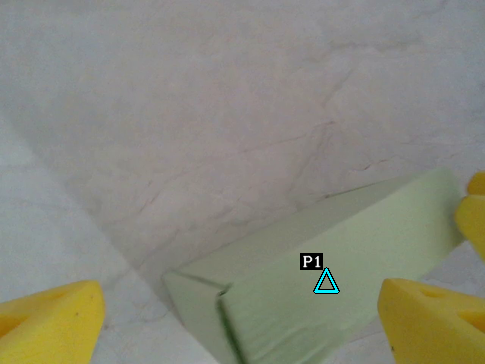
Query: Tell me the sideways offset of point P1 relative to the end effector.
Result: 3.4 cm right
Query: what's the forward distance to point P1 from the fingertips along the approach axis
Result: 2.0 cm
